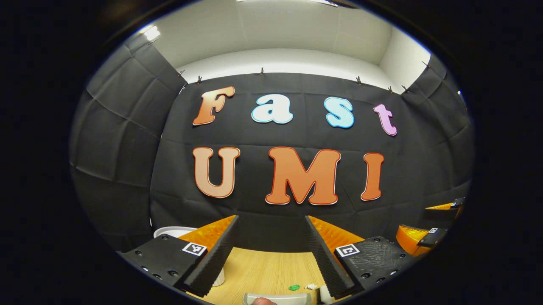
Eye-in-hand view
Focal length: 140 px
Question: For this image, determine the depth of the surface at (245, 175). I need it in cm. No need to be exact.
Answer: 50 centimeters

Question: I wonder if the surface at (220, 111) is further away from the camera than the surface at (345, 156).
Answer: Yes

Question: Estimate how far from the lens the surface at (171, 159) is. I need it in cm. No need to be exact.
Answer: 55 centimeters

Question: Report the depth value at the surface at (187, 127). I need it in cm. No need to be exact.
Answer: 61 centimeters

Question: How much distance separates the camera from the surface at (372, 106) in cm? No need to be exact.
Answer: 54 centimeters

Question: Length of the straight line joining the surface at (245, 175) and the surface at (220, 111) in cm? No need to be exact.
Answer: 40 centimeters

